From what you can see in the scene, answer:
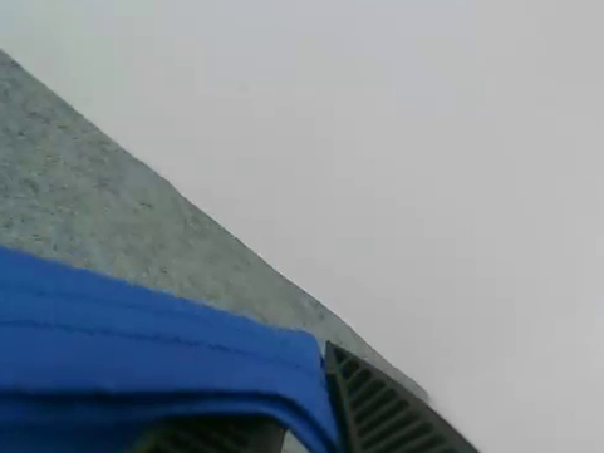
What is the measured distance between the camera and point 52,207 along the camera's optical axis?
1.361ft

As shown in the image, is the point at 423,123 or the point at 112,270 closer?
the point at 112,270

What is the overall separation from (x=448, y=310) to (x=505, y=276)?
7.5 cm

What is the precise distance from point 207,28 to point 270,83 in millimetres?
63

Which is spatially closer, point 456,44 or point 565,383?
point 456,44

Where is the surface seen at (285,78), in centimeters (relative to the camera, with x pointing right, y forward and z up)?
(-1.3, 47.2, 12.2)

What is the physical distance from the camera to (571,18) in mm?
412

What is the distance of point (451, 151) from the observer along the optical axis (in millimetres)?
493

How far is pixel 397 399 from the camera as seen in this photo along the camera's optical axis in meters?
0.102

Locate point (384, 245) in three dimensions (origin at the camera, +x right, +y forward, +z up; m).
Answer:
(0.084, 0.567, -0.019)

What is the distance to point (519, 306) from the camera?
1.951 feet

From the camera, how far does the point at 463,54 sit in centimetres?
44.0

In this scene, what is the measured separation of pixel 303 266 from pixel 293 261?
0.013 m

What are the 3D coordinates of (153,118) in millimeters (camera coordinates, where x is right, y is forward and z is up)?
(-127, 504, 93)

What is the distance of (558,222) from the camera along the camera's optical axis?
52.3cm

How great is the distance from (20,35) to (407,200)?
348 millimetres

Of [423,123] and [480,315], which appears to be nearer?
[423,123]

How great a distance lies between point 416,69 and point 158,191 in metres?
0.239

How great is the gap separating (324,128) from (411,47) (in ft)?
0.330

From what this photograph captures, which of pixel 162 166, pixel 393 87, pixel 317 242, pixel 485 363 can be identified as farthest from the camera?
pixel 485 363

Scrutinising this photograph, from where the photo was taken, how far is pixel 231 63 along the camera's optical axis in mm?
469

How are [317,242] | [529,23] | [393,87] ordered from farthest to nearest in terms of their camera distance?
[317,242] → [393,87] → [529,23]

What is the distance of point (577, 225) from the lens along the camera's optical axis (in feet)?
1.710
